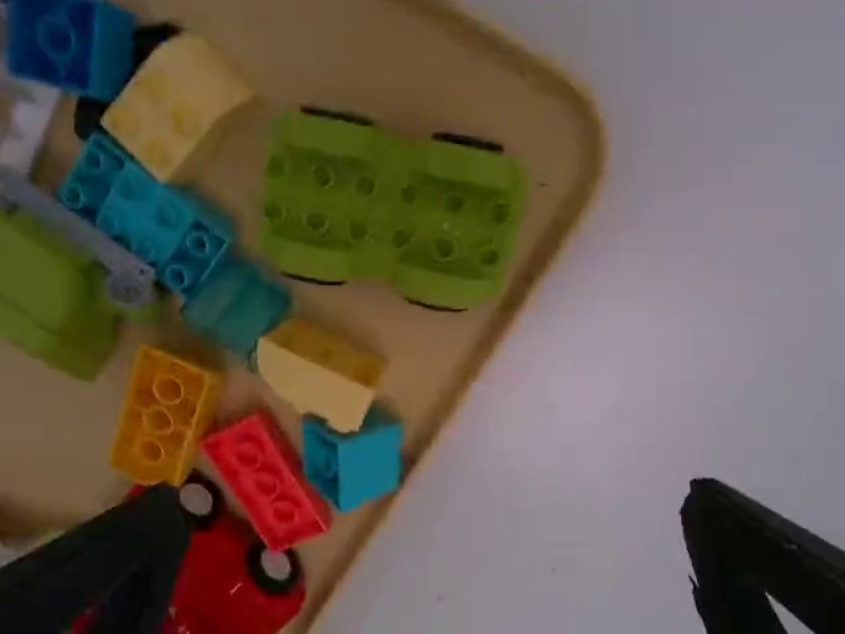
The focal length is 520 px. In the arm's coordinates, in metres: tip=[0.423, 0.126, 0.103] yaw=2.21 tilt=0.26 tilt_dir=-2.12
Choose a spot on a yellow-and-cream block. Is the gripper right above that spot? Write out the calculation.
Yellow-and-cream block: pixel (322, 371)
Going straight down, the gripper lands at: (465, 340)
Gap right in the image ~ -0.052 m
Gap up in the image ~ -0.005 m
Image right, in the arm's axes = (cos(yaw), sin(yaw)) = (cos(2.21), sin(2.21)) = (-0.597, 0.803)
Image up, in the arm's axes = (-sin(yaw), cos(yaw)) = (-0.803, -0.597)
Move = gap right * image right + gap up * image up = -0.052 * (-0.597, 0.803) + (-0.005) * (-0.803, -0.597) = (0.035, -0.039) m
New position = tip + move = (0.423, 0.126) + (0.035, -0.039) = (0.458, 0.087) m
Length of the move = sqrt(0.035**2 + (-0.039)**2) = 0.052 m
Lined up (within 0.02 m)? 0.052 >= 0.02, so no
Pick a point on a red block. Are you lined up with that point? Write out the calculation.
Red block: pixel (264, 477)
Going straight down, the gripper lands at: (465, 340)
Gap right in the image ~ -0.089 m
Gap up in the image ~ -0.063 m
Image right, in the arm's axes = (cos(yaw), sin(yaw)) = (cos(2.21), sin(2.21)) = (-0.597, 0.803)
Image up, in the arm's axes = (-sin(yaw), cos(yaw)) = (-0.803, -0.597)
Move = gap right * image right + gap up * image up = -0.089 * (-0.597, 0.803) + (-0.063) * (-0.803, -0.597) = (0.104, -0.034) m
New position = tip + move = (0.423, 0.126) + (0.104, -0.034) = (0.527, 0.092) m
Length of the move = sqrt(0.104**2 + (-0.034)**2) = 0.109 m
Lined up (within 0.02 m)? 0.109 >= 0.02, so no
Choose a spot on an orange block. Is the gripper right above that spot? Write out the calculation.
Orange block: pixel (164, 416)
Going straight down, the gripper lands at: (465, 340)
Gap right in the image ~ -0.126 m
Gap up in the image ~ -0.031 m
Image right, in the arm's axes = (cos(yaw), sin(yaw)) = (cos(2.21), sin(2.21)) = (-0.597, 0.803)
Image up, in the arm's axes = (-sin(yaw), cos(yaw)) = (-0.803, -0.597)
Move = gap right * image right + gap up * image up = -0.126 * (-0.597, 0.803) + (-0.031) * (-0.803, -0.597) = (0.100, -0.083) m
New position = tip + move = (0.423, 0.126) + (0.100, -0.083) = (0.523, 0.043) m
Length of the move = sqrt(0.100**2 + (-0.083)**2) = 0.130 m
Lined up (within 0.02 m)? 0.130 >= 0.02, so no
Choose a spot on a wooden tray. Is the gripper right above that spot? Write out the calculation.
Wooden tray: pixel (590, 123)
Going straight down, the gripper lands at: (465, 340)
Gap right in the image ~ 0.045 m
Gap up in the image ~ 0.085 m
Image right, in the arm's axes = (cos(yaw), sin(yaw)) = (cos(2.21), sin(2.21)) = (-0.597, 0.803)
Image up, in the arm's axes = (-sin(yaw), cos(yaw)) = (-0.803, -0.597)
Move = gap right * image right + gap up * image up = 0.045 * (-0.597, 0.803) + 0.085 * (-0.803, -0.597) = (-0.095, -0.015) m
New position = tip + move = (0.423, 0.126) + (-0.095, -0.015) = (0.328, 0.111) m
Length of the move = sqrt((-0.095)**2 + (-0.015)**2) = 0.096 m
Lined up (within 0.02 m)? 0.096 >= 0.02, so no
